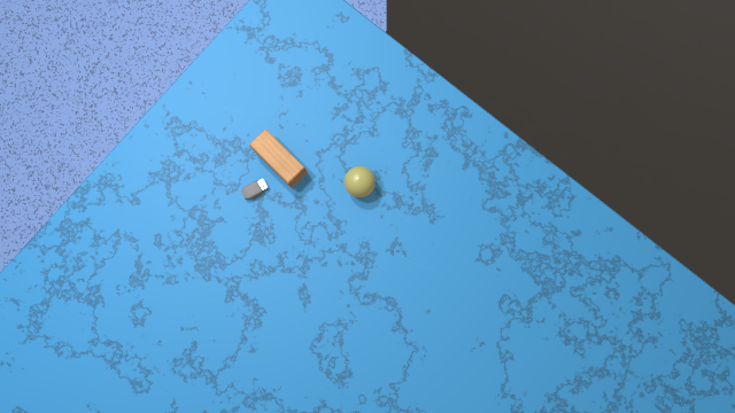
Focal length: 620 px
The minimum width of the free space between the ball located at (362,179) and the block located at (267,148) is 51 millimetres.
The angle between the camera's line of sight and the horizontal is 81°.
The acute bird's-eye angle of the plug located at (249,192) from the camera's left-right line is 29°.
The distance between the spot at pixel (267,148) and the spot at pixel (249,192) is 63 millimetres.
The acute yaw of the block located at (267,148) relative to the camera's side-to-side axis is 45°.
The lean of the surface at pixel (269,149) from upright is 90°.
